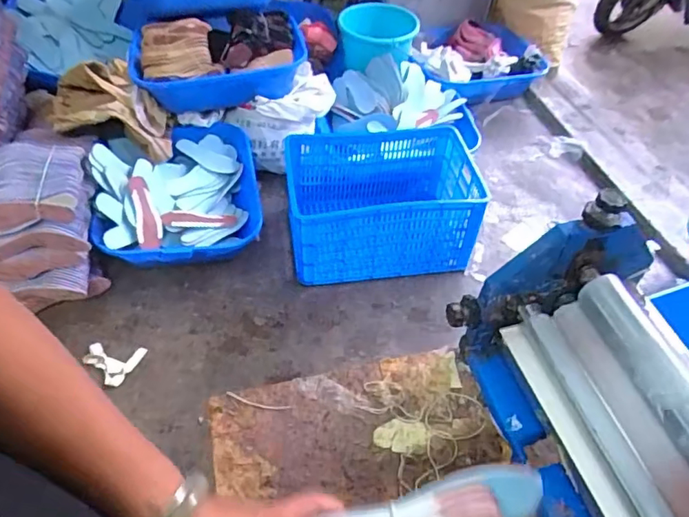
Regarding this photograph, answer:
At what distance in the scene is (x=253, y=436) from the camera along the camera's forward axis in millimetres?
664

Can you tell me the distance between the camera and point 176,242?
1683mm

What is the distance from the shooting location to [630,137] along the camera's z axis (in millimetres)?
2287

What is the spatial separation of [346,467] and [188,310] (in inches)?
43.12

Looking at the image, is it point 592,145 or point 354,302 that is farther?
point 592,145

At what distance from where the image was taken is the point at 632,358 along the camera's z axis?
55.2cm

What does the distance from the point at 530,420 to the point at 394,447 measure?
0.171 m

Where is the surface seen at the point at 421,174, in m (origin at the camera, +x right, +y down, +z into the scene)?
(0.285, -0.310, 1.963)

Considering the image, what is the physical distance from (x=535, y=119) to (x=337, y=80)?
3.060 ft

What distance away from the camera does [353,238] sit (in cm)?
164.7

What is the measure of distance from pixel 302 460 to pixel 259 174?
1.583m

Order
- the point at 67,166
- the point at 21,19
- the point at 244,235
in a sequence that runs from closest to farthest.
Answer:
the point at 67,166
the point at 244,235
the point at 21,19

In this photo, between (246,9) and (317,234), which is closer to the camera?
(317,234)

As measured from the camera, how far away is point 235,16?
203.4cm

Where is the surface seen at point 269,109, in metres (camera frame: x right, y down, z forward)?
(-0.269, -0.531, 1.888)

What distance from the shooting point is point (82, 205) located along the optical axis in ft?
5.014

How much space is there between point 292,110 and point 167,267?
2.284 ft

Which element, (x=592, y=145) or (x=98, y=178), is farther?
(x=592, y=145)

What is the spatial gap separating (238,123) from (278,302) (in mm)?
711

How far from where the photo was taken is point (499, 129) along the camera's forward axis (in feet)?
8.268

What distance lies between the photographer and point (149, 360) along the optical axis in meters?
1.526

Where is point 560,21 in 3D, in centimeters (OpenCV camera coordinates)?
(104.5, -114.8, 256.4)

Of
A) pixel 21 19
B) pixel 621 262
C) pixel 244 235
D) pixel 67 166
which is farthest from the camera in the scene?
pixel 21 19
